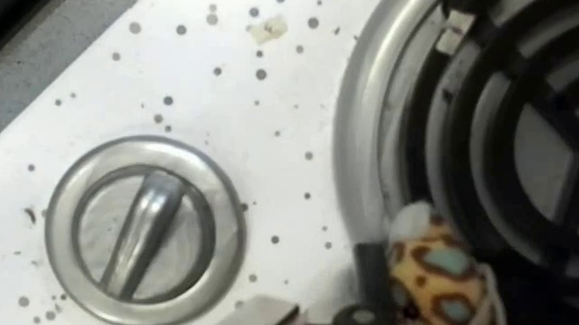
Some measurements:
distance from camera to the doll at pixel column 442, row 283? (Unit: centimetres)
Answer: 13.7
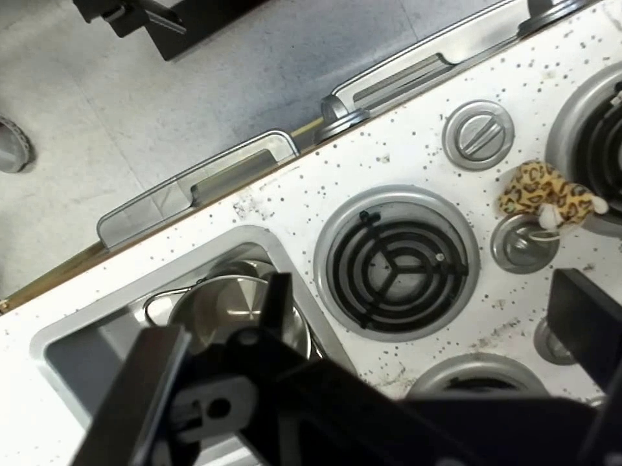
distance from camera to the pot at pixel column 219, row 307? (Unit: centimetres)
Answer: 42.4
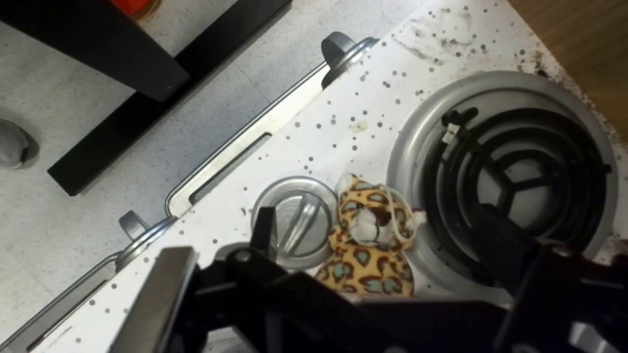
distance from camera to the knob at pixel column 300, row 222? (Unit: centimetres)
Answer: 20.0
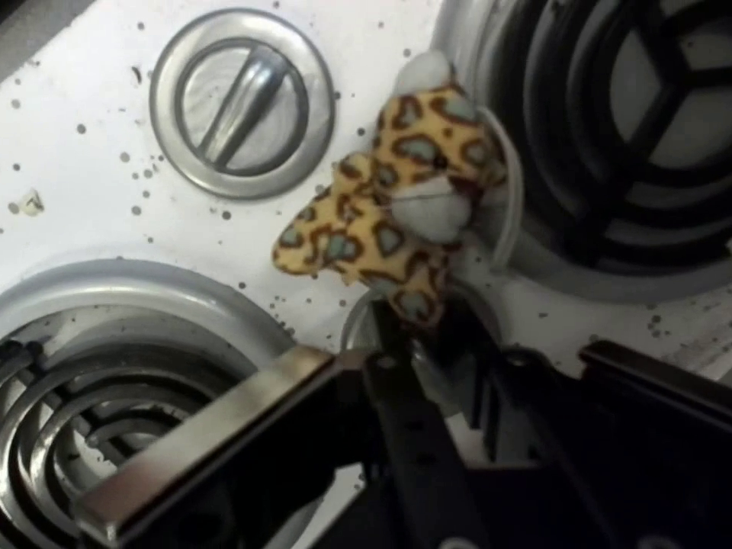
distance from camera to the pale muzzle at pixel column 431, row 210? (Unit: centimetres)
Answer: 13.9
